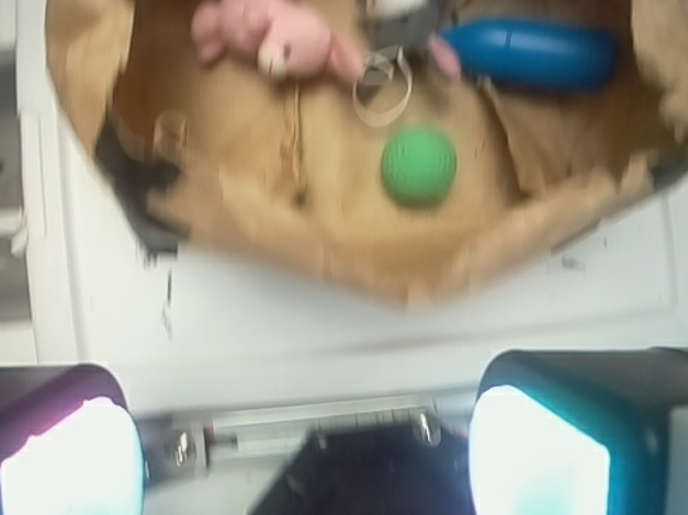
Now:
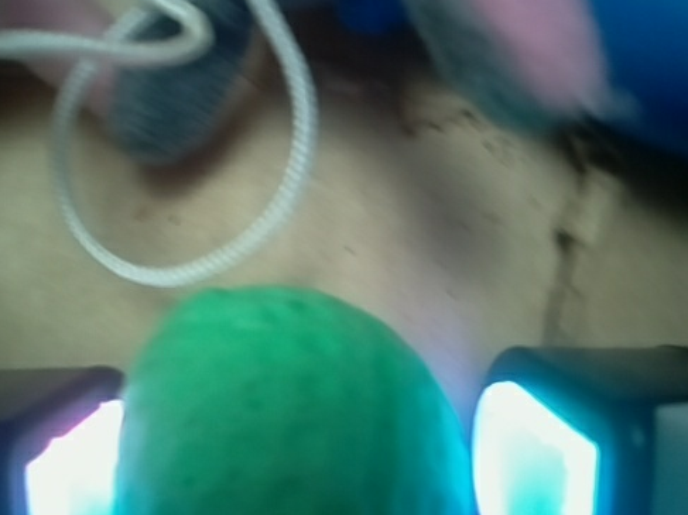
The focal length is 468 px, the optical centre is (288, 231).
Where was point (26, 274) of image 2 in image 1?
[333, 131]
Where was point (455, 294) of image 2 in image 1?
[440, 121]
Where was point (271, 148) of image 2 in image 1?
[390, 91]
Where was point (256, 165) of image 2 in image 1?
[386, 96]
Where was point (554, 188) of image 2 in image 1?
[463, 92]
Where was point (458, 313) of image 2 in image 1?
[441, 126]
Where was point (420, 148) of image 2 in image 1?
[428, 86]
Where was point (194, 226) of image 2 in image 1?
[373, 114]
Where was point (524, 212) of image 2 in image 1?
[456, 99]
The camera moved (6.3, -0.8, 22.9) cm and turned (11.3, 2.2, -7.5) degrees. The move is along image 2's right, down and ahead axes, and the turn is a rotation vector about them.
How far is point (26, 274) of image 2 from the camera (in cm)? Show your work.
In image 1: (333, 131)
Lens distortion: small
With the camera's turn undone = (333, 131) rotated by (-11.3, -2.2, 7.5) degrees = (321, 230)
Parallax in x = 321 − 26 = 295 px
Pixels from centre = 321 − 288 = 33 px
Depth = (focal length × move right − pixels from centre × move ahead) ÷ parallax = (468 × 6.3 − 33 × 22.9) ÷ 295 = (2948.4 − 755.7) ÷ 295 = 2192.7 ÷ 295 = 7.4 cm
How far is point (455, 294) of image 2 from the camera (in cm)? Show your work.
In image 1: (440, 121)
Lens distortion: small
With the camera's turn undone = (440, 121) rotated by (-11.3, -2.2, 7.5) degrees = (424, 234)
Parallax in y = 234 − 294 = -60 px
Pixels from centre = 234 − 231 = 3 px
Depth = (focal length × move down − pixels from centre × move ahead) ÷ parallax = (468 × (-0.8) − 3 × 22.9) ÷ (-60) = (-374.4 − 68.7) ÷ (-60) = -443.1 ÷ (-60) = 7.4 cm
